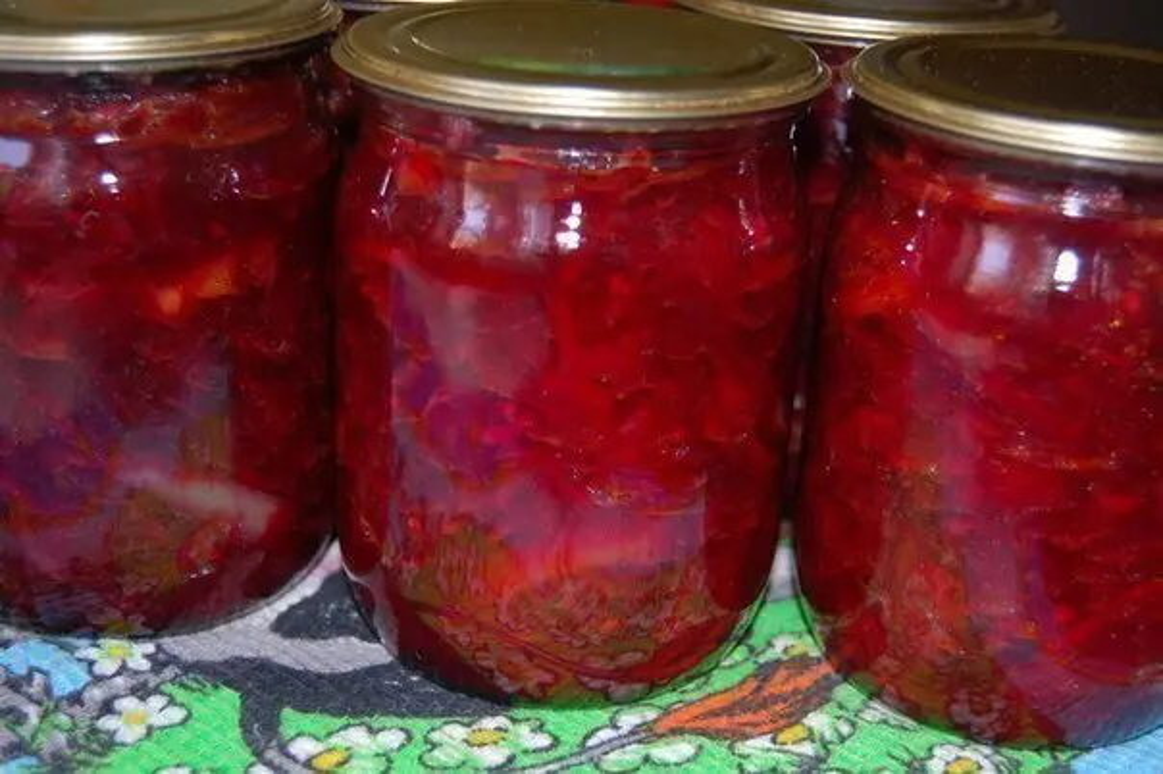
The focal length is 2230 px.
I'd like the real length of the jar neck at (572, 141), please. (Unit: m) Reply in plain English.
About 0.077 meters, I think.
